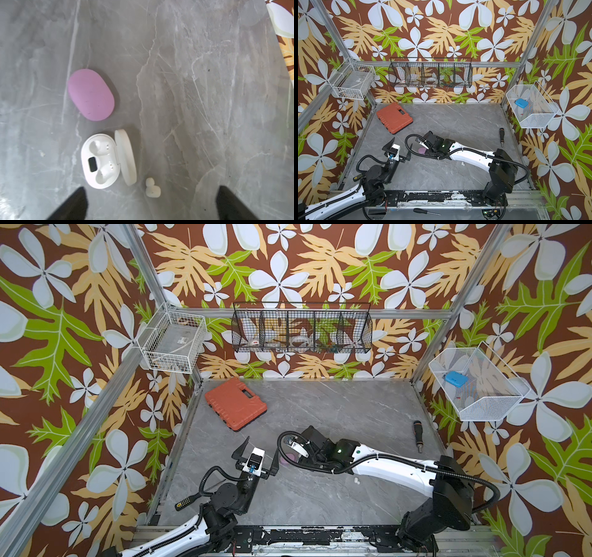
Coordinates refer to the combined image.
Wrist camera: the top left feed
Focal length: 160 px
Operator: How far are the fingers' ends from the matte lilac pebble case near (90, 94) in centimetres?
Robot: Something like 12.4 cm.
Operator: i need the depth for the tiny rounded white earbuds near (153, 191)
Answer in centimetres.
Robot: Around 21.8 cm.
Operator: Verify: TCP axis passes within 5 cm of the tiny rounded white earbuds near (153, 191). Answer yes or no.
Robot: no
